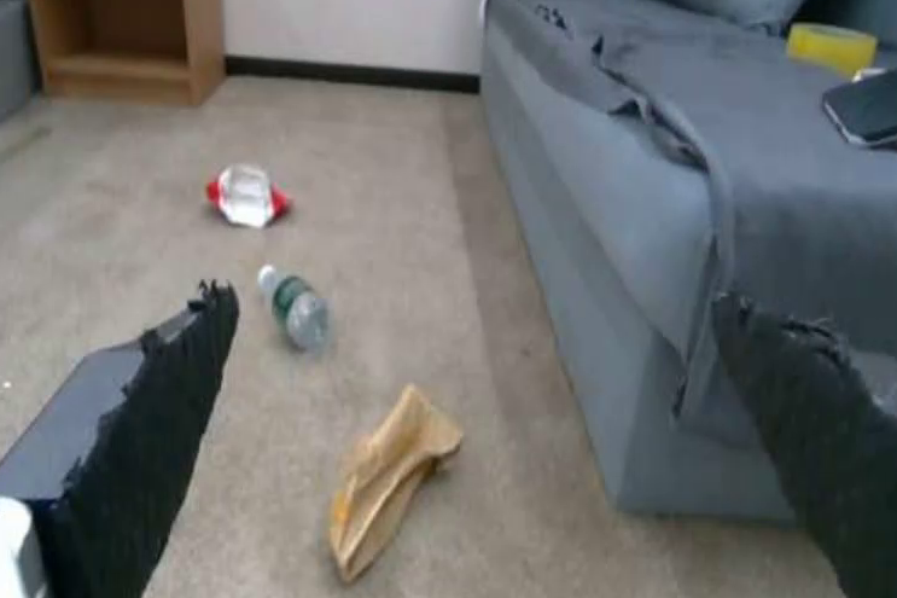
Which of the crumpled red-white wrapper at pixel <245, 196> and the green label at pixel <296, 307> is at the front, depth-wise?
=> The nearer one is the green label.
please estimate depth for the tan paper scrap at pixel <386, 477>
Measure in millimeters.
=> Close to 610 mm.
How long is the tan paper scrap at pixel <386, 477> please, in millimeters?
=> I'd say 179 mm.
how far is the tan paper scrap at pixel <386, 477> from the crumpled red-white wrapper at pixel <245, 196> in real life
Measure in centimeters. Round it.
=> Just about 65 cm.
